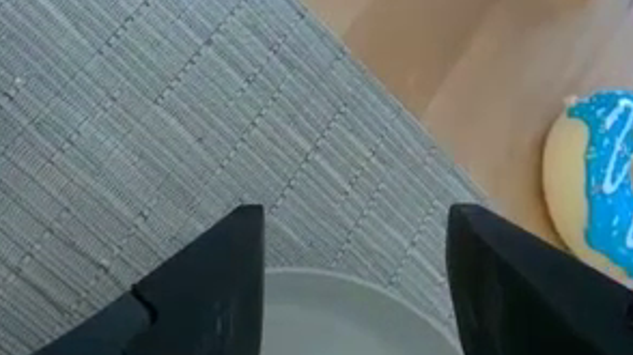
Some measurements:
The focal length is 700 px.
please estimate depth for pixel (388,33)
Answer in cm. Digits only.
28.4
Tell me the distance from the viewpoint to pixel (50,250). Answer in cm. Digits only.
20.3
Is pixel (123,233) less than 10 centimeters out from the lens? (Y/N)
N
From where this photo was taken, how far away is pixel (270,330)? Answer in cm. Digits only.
23.3
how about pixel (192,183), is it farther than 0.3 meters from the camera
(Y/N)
N
